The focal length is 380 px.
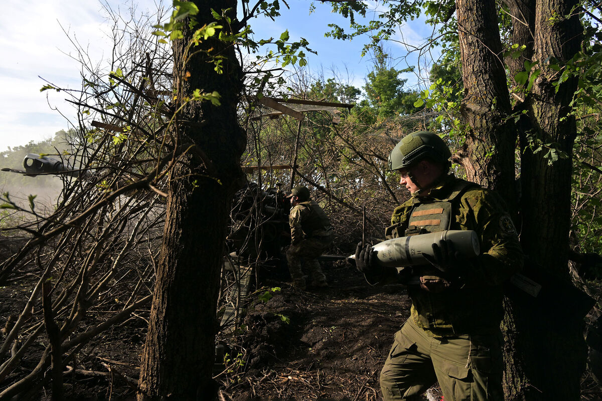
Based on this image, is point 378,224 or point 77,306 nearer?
point 77,306

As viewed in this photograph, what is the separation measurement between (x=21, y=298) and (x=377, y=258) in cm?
539

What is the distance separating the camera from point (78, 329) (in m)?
4.41

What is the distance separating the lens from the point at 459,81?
3852mm

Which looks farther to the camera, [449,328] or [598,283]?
[598,283]

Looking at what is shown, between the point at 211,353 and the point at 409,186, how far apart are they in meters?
1.63

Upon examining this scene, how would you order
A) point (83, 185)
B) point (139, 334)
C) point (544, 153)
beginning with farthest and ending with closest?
point (139, 334) > point (83, 185) > point (544, 153)

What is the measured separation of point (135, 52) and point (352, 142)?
17.3 feet

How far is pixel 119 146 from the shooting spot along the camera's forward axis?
3059 millimetres

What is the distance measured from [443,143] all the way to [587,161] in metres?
4.18

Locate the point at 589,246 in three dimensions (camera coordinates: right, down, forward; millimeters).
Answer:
(3254, 517, 4316)

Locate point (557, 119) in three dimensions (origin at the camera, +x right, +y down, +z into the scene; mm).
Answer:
(1856, -586, 2770)

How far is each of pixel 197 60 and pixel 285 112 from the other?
2171mm

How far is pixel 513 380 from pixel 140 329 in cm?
391

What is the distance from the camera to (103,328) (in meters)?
2.45

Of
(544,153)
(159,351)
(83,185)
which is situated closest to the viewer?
(159,351)

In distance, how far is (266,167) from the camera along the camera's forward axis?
501 centimetres

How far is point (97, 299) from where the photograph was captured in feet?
12.2

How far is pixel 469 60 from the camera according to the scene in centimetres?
312

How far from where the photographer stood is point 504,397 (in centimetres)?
284

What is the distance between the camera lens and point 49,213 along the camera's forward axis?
17.4 ft

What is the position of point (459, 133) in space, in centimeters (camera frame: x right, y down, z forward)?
(127, -54, 308)

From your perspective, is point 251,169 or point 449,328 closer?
point 449,328
